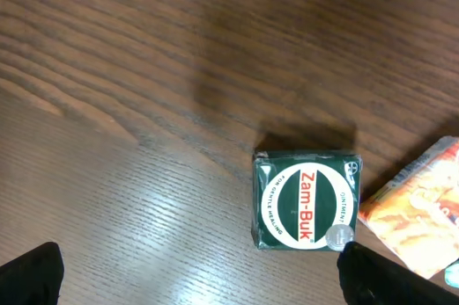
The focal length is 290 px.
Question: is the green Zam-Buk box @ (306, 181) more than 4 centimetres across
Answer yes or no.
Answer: Yes

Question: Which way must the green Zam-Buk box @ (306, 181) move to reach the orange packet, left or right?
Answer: Right

